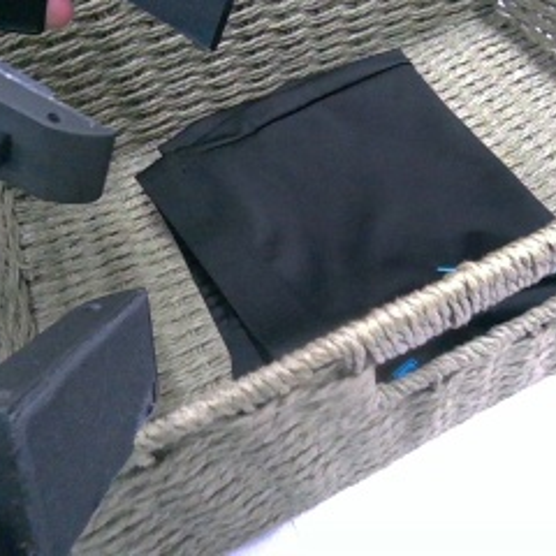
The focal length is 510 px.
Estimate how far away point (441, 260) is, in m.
0.235
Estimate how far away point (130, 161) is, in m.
0.334
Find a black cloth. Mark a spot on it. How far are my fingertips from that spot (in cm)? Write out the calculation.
Where the fingertips would meet: pixel (381, 306), depth ≈ 11.2 cm
Black cloth: pixel (330, 191), depth ≈ 27.4 cm
Forward = object depth - fingertip depth = 27.4 - 11.2 = 16.2 cm
Right of the fingertips ≈ -1.5 cm
Down from the fingertips ≈ -5.3 cm
Total distance = √(forward² + right² + down²) = √(16.2² + (-1.5)² + (-5.3)²) = 17.1 cm
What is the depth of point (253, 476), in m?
0.160
